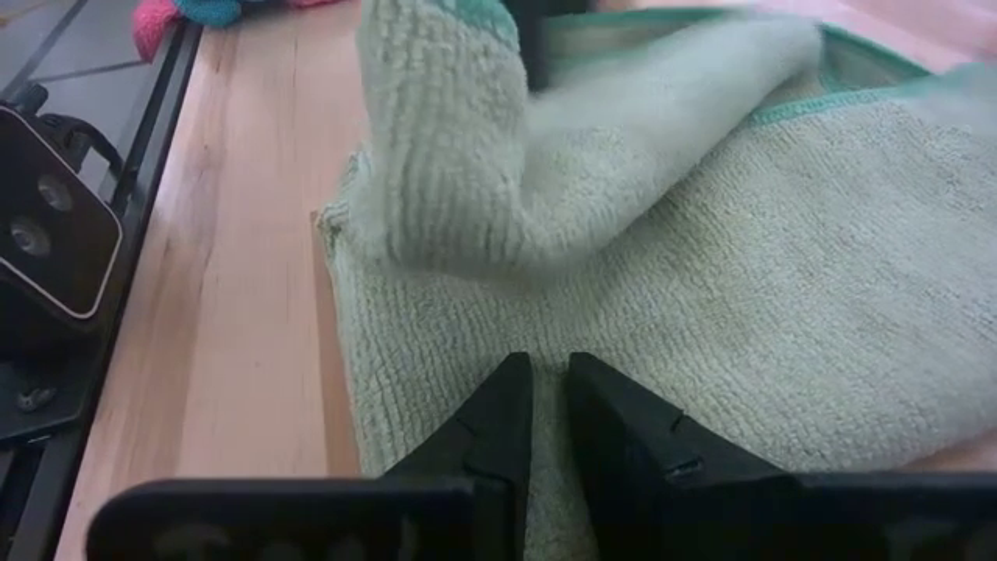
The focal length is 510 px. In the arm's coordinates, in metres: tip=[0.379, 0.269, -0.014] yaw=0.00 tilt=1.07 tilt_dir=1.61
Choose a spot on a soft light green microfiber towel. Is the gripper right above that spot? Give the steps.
Soft light green microfiber towel: at (725, 242)
Where the gripper would land: (551, 377)
Gap right in the image ~ 0.047 m
Gap up in the image ~ 0.036 m
Image right, in the arm's axes = (cos(yaw), sin(yaw)) = (cos(0.00), sin(0.00)) = (1.000, 0.000)
Image up, in the arm's axes = (-sin(yaw), cos(yaw)) = (0.000, 1.000)
Move = gap right * image right + gap up * image up = 0.047 * (1.000, 0.000) + 0.036 * (0.000, 1.000) = (0.047, 0.036) m
Target = tip + move = (0.379, 0.269) + (0.047, 0.036) = (0.426, 0.305) m
Length of the move = sqrt(0.047**2 + 0.036**2) = 0.059 m
Lined up (within 0.02 m)? 0.059 >= 0.02, so no
